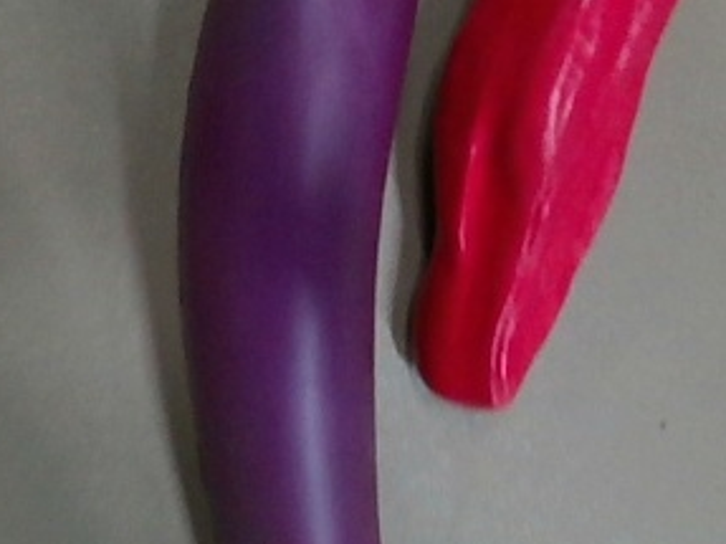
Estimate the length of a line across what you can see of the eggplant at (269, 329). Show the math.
Real span ≈ 3.9 cm
Edge pixels: (182, 326), (374, 333)
Span in pixels = √((374 - 182)² + (333 - 326)²) = 192 px
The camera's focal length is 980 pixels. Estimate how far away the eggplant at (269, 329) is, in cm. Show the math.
Distance = focal length · real span / span in pixels = 980 · 3.9 / 192 = 19.9 cm
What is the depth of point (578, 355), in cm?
25.5
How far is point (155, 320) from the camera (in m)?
0.214
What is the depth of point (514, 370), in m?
0.222
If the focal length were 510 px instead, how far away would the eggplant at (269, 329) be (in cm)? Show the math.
Distance = focal length · real span / span in pixels = 510 · 3.9 / 192 = 10.4 cm
